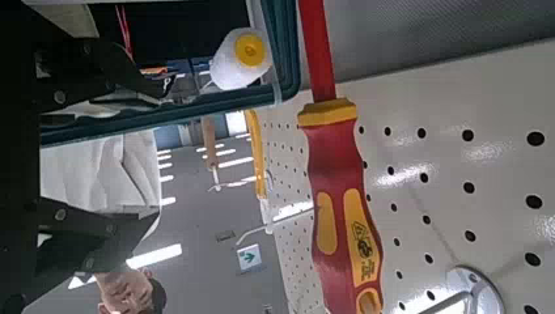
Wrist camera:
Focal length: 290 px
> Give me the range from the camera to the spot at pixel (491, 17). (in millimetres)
about 148 millimetres
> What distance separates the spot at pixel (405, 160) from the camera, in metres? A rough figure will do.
about 0.19 metres
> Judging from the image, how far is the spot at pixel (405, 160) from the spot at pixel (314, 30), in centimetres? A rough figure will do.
about 12 centimetres
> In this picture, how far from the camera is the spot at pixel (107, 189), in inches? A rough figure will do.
about 38 inches
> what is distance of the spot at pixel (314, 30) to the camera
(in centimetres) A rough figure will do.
about 11 centimetres
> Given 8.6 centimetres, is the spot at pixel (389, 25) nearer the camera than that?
no
